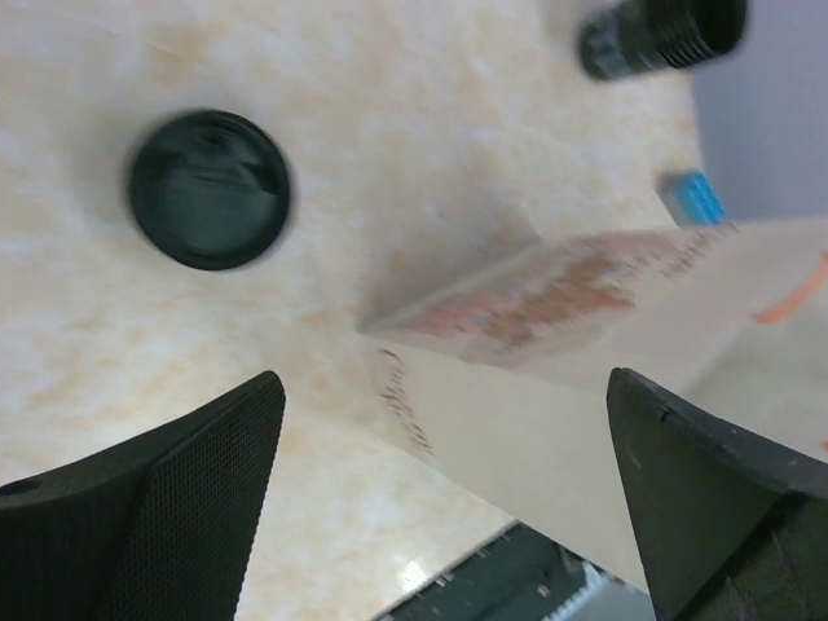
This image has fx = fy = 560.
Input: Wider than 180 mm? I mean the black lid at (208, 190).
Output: No
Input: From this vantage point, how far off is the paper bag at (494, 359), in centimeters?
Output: Approx. 29.1 cm
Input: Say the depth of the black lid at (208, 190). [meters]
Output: Approx. 0.332 m
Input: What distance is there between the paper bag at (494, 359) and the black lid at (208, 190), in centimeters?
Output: Approx. 19.7 cm
